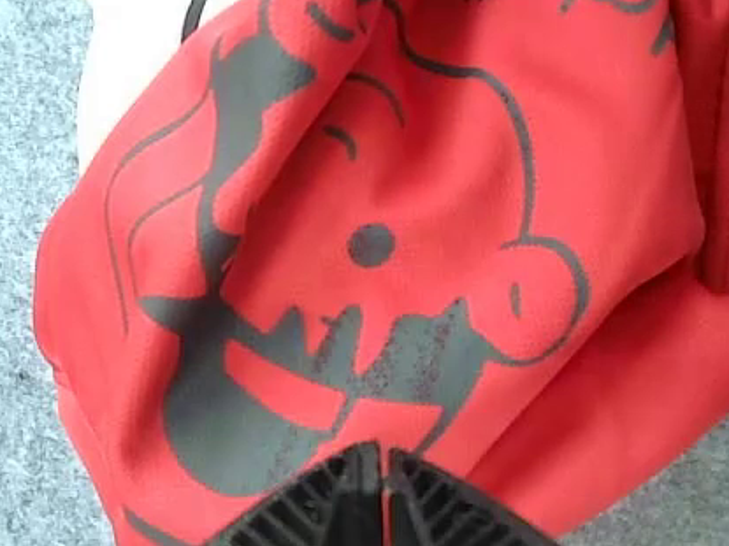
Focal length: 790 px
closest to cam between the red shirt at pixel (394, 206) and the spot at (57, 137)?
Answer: red shirt at pixel (394, 206)
